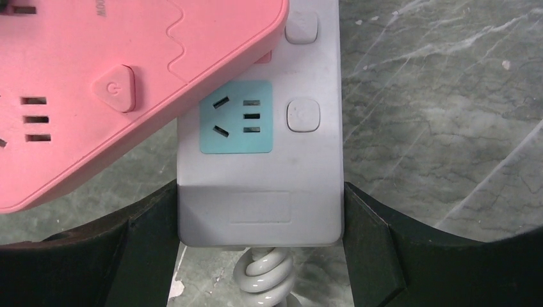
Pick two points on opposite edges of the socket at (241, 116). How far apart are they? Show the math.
Real size ~ 3.2 cm
Endpoints: (200, 117), (272, 116)
Apparent size = sqrt((272 - 200)**2 + (117 - 116)**2) = 72 px
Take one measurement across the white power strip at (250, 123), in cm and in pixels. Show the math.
Real size ~ 7.4 cm
Endpoints: (178, 123), (341, 123)
Apparent size = 341 - 178 = 163 px
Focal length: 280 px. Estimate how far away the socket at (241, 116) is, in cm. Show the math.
Distance from the camera = focal length * real size / apparent size = 280 * 3.2 / 72 = 12.4 cm
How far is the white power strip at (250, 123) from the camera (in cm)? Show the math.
Distance from the camera = focal length * real size / apparent size = 280 * 7.4 / 163 = 12.7 cm
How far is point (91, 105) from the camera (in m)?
0.093
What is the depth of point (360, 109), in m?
0.187
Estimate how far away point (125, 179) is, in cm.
24.9
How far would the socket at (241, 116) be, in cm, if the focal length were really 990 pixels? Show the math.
Distance from the camera = focal length * real size / apparent size = 990 * 3.2 / 72 = 44.0 cm
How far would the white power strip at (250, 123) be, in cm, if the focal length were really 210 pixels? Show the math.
Distance from the camera = focal length * real size / apparent size = 210 * 7.4 / 163 = 9.5 cm
